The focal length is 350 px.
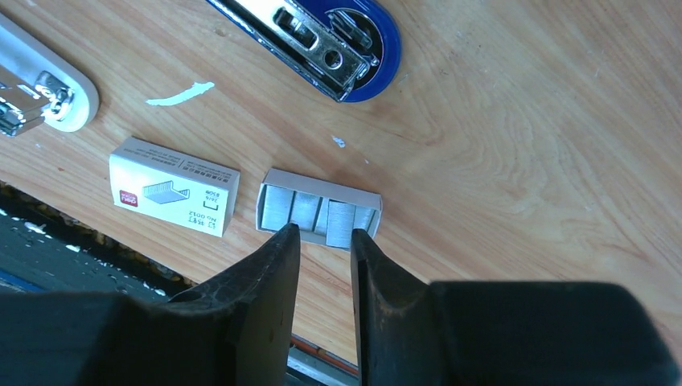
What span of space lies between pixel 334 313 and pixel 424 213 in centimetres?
9.6

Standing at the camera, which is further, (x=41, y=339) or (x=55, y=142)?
(x=55, y=142)

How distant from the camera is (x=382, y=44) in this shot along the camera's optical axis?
0.12 metres

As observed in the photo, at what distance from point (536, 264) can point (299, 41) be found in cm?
16.5

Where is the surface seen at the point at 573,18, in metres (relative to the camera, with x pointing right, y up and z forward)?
(0.082, 0.060, 0.118)

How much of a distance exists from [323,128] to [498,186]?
84 mm

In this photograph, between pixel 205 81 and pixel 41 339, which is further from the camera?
pixel 205 81

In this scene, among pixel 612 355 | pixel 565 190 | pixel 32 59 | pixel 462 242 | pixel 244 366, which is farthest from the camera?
pixel 462 242

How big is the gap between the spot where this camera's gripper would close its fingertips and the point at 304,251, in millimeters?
48

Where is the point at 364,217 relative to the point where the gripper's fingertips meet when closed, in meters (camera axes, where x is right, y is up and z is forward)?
(0.019, 0.006, 0.011)

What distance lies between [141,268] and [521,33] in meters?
0.25

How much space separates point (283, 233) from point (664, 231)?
180 millimetres

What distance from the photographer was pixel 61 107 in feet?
0.47

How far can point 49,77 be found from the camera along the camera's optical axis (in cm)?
13.6

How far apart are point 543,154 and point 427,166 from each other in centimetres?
4.9

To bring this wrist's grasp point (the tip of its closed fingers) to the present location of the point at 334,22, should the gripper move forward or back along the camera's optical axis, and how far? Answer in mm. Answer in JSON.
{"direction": "back", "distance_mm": 34}

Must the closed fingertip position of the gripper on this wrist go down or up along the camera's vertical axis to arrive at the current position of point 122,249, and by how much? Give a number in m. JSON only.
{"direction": "down", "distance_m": 0.021}

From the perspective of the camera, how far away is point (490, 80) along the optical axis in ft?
0.43

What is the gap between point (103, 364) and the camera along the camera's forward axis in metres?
0.03

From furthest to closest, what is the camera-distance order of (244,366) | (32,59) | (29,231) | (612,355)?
(29,231) > (32,59) > (244,366) > (612,355)

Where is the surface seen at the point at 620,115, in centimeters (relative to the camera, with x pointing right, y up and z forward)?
(11.2, 3.0, 13.5)

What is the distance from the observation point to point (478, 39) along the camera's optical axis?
125mm

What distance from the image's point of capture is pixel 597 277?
0.18 metres

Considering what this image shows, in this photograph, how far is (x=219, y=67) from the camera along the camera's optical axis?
13.9 centimetres

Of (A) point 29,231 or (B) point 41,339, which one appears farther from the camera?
(A) point 29,231

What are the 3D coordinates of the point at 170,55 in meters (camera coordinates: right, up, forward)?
(-0.068, 0.055, 0.138)

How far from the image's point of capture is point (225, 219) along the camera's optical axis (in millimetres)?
165
